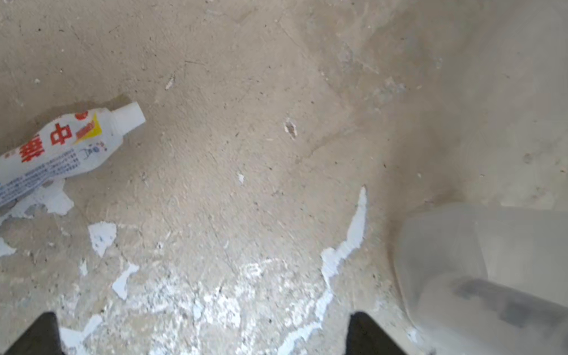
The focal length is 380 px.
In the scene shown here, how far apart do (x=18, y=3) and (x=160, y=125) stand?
89 mm

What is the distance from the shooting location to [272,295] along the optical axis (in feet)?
0.697

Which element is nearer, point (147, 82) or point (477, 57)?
point (147, 82)

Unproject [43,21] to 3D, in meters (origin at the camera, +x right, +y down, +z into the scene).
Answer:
(-0.117, -0.070, 0.159)

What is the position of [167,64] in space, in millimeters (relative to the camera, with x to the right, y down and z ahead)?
(-60, -55, 185)

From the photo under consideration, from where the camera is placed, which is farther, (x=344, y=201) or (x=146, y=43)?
(x=344, y=201)

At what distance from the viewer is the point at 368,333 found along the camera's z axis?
96 millimetres

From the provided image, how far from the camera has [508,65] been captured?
275 millimetres

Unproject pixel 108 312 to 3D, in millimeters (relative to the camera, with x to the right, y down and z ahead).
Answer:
(-85, 60, 178)

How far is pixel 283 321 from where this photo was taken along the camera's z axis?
215 mm

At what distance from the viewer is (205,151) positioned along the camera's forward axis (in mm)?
195

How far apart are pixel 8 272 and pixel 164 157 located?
8.7 cm

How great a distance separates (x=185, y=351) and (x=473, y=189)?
191 mm

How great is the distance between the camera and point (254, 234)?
0.207 meters

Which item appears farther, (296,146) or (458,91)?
(458,91)

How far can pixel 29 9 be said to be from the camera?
0.511 feet

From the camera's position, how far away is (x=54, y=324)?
92mm

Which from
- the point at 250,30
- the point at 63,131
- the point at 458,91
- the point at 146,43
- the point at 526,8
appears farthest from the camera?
the point at 526,8

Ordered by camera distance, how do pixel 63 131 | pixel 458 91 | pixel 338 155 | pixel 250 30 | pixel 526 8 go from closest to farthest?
pixel 63 131 < pixel 250 30 < pixel 338 155 < pixel 458 91 < pixel 526 8

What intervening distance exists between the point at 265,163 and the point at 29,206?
0.119 m

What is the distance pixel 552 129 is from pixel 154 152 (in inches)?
10.22

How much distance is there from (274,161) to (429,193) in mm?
98

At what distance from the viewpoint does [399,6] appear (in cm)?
24.1
